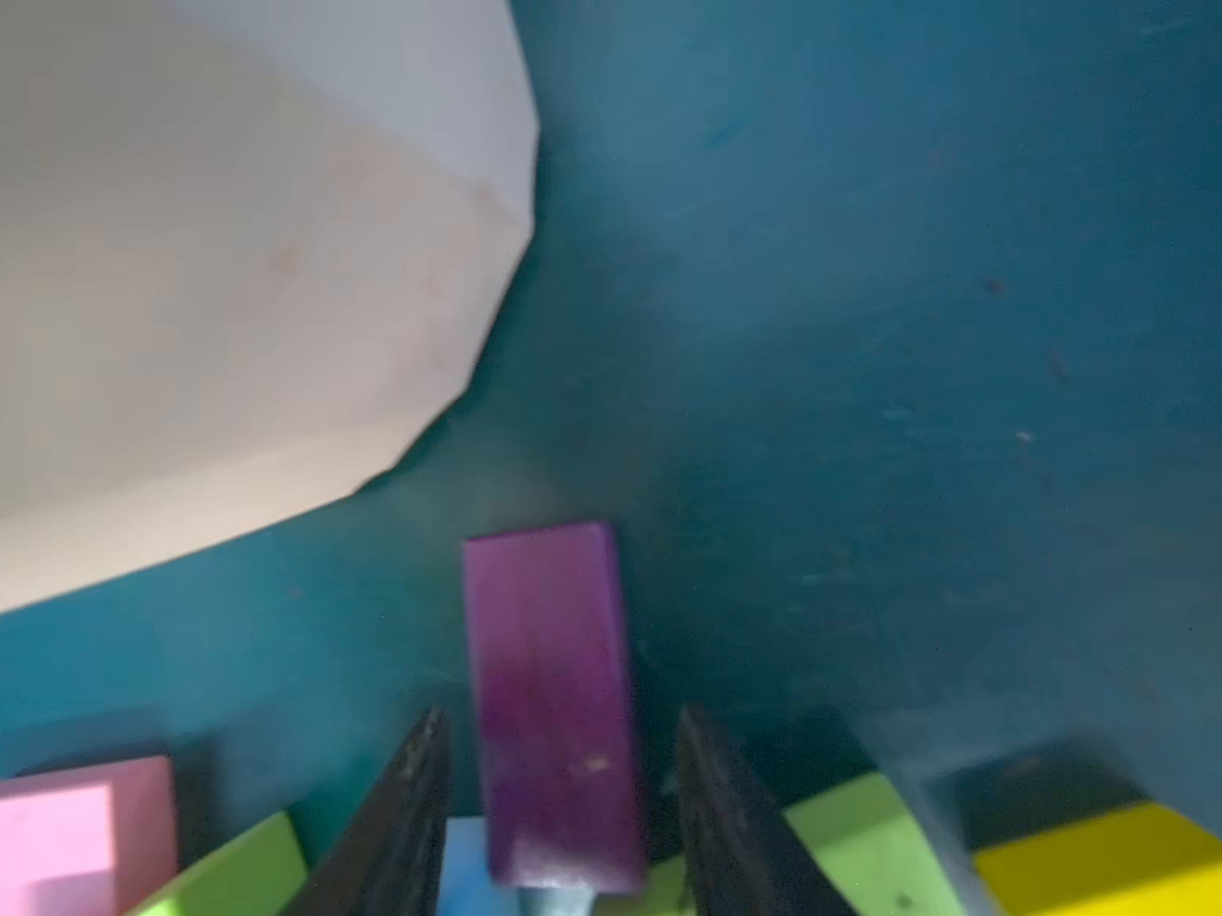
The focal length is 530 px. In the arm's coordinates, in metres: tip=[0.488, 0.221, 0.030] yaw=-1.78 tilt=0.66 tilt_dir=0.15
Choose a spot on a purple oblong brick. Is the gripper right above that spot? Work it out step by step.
Purple oblong brick: pixel (546, 689)
Where the gripper would land: (556, 742)
Error right in the picture ~ -0.001 m
Error up in the picture ~ 0.009 m
Picture right, in the arm's axes = (cos(yaw), sin(yaw)) = (cos(-1.78), sin(-1.78)) = (-0.208, -0.978)
Picture up, in the arm's axes = (-sin(yaw), cos(yaw)) = (0.978, -0.208)
Move = error right * picture right + error up * picture up = -0.001 * (-0.208, -0.978) + 0.009 * (0.978, -0.208) = (0.009, -0.001) m
New position = tip + move = (0.488, 0.221) + (0.009, -0.001) = (0.497, 0.220) m
Distance to move = sqrt(0.009**2 + (-0.001)**2) = 0.009 m
Lined up (within 0.02 m)? 0.009 < 0.02, so yes
